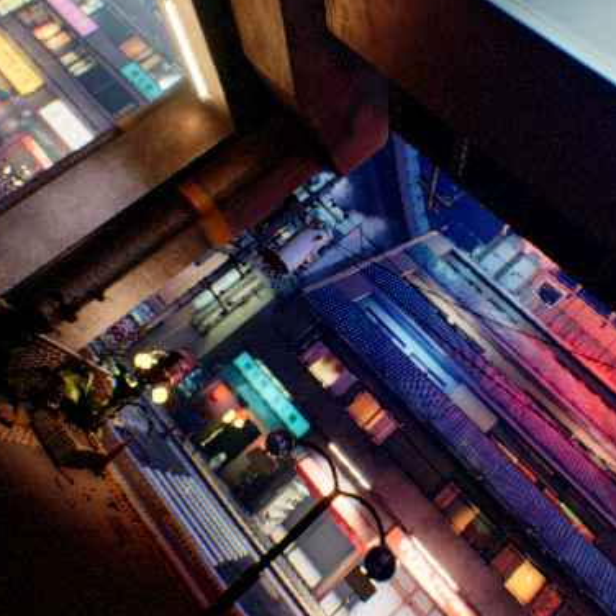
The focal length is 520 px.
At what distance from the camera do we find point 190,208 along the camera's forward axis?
10.4m

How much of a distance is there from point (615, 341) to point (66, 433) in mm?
27651

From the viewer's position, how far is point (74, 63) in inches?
1212

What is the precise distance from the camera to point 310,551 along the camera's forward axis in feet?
84.7

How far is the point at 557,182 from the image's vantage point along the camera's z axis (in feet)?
20.5

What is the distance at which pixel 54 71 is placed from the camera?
100 feet

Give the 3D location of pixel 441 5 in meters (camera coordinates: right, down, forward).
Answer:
(1.56, -3.52, 5.86)

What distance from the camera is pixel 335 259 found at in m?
27.7

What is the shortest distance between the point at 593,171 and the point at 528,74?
1319 mm

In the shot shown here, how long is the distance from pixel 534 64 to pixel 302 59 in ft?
13.0

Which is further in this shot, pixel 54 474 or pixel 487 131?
pixel 54 474

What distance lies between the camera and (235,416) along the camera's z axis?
2088 centimetres

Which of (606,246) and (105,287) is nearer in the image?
(606,246)

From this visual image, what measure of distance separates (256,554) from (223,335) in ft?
34.2

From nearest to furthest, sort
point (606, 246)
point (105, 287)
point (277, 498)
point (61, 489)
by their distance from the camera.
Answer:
point (606, 246), point (61, 489), point (105, 287), point (277, 498)

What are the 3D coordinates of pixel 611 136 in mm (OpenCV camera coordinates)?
(3174, -1788, 5158)

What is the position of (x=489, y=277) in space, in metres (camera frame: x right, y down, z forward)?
(10.24, -1.74, 28.67)

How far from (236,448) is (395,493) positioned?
29.7ft

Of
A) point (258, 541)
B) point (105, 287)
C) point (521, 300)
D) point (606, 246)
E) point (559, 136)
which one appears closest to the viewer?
point (559, 136)

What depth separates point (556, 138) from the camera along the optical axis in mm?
5794

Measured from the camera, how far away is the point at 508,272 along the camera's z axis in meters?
29.0

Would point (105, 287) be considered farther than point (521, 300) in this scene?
No

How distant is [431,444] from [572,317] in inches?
514
